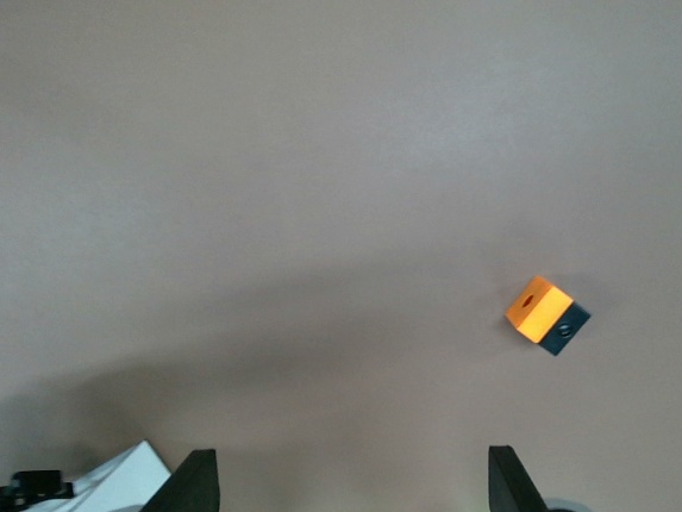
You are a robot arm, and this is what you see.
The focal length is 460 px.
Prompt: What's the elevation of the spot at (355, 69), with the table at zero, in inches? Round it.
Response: 0

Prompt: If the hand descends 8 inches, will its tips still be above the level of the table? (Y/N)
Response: Y.

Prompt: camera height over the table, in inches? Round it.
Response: 25

